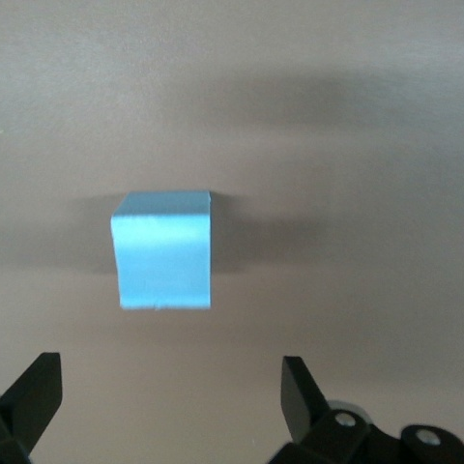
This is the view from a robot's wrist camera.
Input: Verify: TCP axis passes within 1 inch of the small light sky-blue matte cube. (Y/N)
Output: N
